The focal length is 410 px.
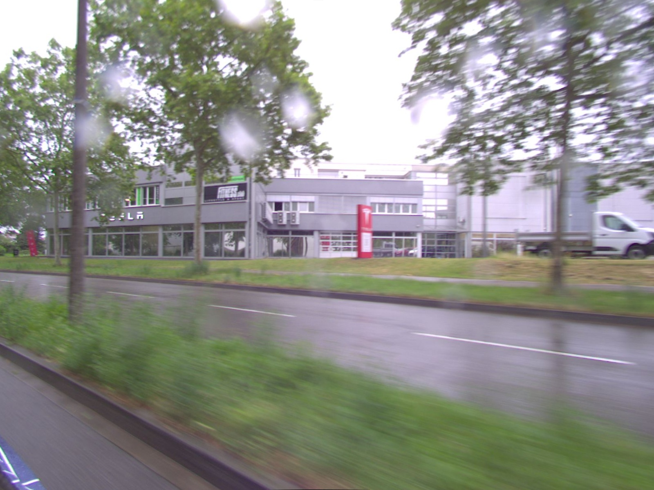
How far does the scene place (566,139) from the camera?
10199 mm

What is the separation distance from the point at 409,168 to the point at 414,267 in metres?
27.8

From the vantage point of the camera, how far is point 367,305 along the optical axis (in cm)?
1124

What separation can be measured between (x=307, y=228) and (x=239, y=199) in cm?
1093

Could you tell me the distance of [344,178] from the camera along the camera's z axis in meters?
43.3

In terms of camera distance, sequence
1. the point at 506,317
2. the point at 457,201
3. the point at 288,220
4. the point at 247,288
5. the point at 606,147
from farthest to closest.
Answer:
the point at 457,201, the point at 288,220, the point at 247,288, the point at 606,147, the point at 506,317

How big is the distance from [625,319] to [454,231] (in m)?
37.0

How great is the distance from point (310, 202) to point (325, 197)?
1624 millimetres

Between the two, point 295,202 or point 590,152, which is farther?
point 295,202

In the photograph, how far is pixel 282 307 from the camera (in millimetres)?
10505

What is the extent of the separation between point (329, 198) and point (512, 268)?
2756 centimetres

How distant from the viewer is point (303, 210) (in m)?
42.8

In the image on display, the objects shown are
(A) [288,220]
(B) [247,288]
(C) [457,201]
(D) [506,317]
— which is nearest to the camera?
(D) [506,317]

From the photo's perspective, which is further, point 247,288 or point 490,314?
point 247,288

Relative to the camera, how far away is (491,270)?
1715cm

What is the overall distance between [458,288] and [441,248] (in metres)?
35.4

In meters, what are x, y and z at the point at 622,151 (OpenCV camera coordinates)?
(8.45, -2.61, 11.79)

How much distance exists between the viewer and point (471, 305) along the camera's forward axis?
31.3ft

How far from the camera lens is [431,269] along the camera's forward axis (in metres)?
19.3

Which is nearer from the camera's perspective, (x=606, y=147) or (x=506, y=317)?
(x=506, y=317)

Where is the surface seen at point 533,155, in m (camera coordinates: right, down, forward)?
(6.29, -2.64, 12.51)

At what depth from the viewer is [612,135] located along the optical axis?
12.5 meters

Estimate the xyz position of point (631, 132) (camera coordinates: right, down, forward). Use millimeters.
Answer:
(8461, -3050, 11441)
